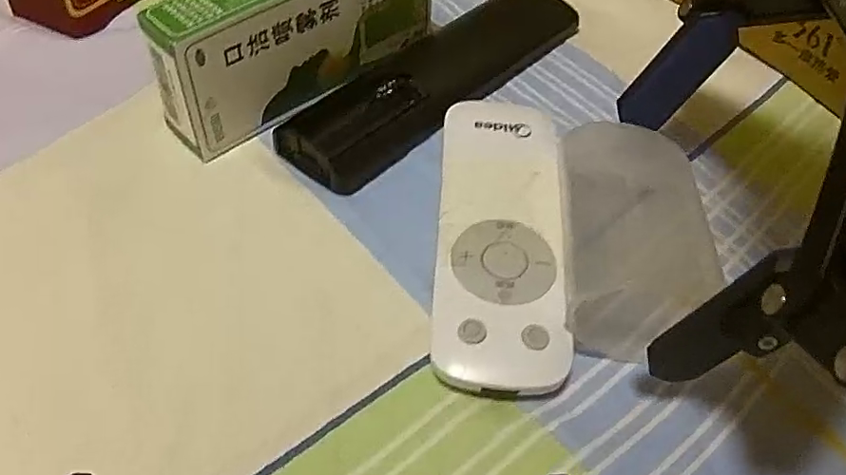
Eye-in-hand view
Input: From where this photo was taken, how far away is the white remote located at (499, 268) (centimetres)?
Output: 19.5 centimetres.
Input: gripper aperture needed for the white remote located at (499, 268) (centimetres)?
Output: 3.7 centimetres.
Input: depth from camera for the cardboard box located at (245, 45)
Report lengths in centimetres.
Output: 22.2 centimetres.
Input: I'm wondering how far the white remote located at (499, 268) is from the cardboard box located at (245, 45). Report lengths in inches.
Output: 4.3 inches.
